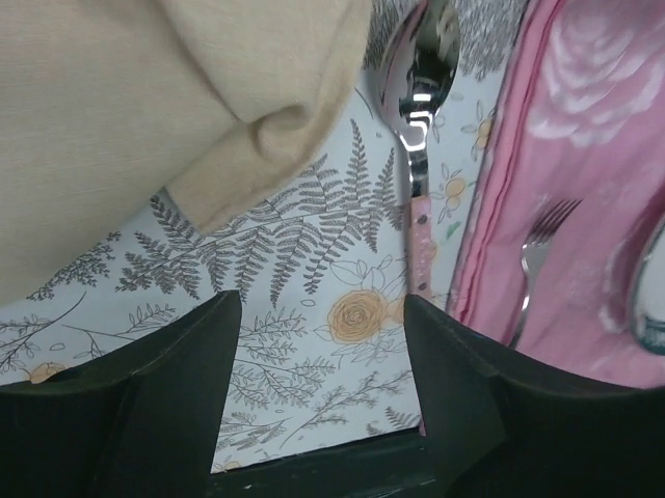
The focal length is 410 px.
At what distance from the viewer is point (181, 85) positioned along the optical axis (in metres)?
0.153

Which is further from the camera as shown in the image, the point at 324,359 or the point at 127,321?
the point at 324,359

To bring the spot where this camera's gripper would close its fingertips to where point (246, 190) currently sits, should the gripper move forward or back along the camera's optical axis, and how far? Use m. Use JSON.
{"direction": "forward", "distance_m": 0.052}

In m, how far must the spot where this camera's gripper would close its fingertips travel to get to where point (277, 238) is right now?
0.078

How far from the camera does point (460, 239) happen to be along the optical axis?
257 millimetres

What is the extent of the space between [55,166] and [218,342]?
0.110 metres

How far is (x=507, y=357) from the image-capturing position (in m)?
0.087

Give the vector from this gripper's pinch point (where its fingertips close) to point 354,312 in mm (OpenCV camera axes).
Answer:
(20, 20, 107)

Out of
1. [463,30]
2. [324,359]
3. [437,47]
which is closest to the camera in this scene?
[437,47]

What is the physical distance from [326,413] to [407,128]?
199mm

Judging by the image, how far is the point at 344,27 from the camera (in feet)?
0.561

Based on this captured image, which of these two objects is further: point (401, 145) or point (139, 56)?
point (401, 145)

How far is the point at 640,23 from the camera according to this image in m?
0.223

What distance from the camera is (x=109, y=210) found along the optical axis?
177 millimetres

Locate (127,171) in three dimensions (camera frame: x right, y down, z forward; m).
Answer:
(-0.080, -0.033, 0.165)

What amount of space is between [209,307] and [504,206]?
0.192 meters

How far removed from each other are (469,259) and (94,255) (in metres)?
0.212

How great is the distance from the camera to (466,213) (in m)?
0.250

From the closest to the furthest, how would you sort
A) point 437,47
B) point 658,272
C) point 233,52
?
point 233,52 < point 437,47 < point 658,272

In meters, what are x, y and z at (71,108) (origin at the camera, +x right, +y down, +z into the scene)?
(-0.101, -0.057, 0.160)

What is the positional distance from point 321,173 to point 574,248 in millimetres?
198

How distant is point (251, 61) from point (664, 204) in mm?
307

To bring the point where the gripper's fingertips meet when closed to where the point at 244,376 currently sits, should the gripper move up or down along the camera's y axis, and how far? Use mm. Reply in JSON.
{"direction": "down", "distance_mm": 58}

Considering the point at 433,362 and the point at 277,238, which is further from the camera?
the point at 277,238

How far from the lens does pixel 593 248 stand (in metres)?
0.291

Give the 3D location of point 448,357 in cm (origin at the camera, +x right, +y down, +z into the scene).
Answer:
(2.9, 2.5, 9.5)

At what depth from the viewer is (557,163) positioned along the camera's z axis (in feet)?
0.795
